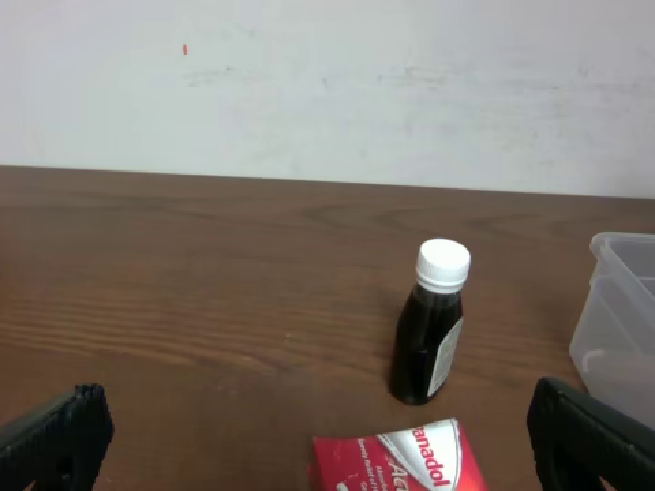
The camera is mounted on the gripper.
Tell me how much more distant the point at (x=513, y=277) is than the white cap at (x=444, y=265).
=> Approximately 7.2 inches.
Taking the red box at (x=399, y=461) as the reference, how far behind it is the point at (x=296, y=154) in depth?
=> Approximately 14.2 inches.
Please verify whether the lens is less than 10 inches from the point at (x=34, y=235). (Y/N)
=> N.
